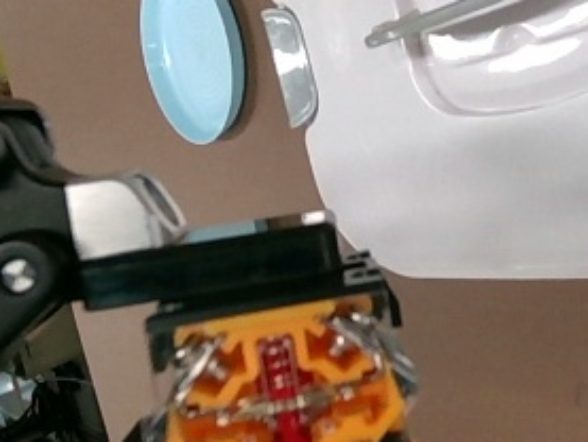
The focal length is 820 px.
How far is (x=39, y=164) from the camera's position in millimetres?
113

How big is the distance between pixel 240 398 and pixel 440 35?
27.1 cm

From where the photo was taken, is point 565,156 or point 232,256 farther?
point 565,156

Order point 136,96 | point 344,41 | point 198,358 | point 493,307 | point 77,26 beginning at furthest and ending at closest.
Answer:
point 77,26 > point 136,96 > point 493,307 > point 344,41 > point 198,358

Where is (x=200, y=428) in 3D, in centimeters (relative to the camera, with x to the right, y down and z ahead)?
(-1.0, 2.4, 10.2)

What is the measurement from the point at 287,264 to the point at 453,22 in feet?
0.769

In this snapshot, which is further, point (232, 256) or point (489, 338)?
point (489, 338)

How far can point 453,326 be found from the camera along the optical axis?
2.073 ft

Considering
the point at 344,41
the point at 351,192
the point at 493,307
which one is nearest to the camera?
the point at 344,41

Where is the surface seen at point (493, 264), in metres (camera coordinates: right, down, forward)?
(0.087, 0.019, 0.356)

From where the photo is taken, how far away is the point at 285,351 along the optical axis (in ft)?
0.328

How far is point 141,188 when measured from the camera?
0.358 feet

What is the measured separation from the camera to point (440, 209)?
37.4cm

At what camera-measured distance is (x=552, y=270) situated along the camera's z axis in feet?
1.077

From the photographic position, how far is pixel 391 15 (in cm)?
36.5

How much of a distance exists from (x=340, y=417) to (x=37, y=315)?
0.133 ft

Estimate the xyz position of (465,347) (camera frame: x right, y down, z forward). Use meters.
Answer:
(0.131, 0.096, 0.625)

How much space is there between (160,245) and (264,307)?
0.056 ft

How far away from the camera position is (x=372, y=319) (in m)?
0.102

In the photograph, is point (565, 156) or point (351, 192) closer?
point (565, 156)

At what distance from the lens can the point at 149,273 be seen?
0.350ft

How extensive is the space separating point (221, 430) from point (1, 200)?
0.127 feet
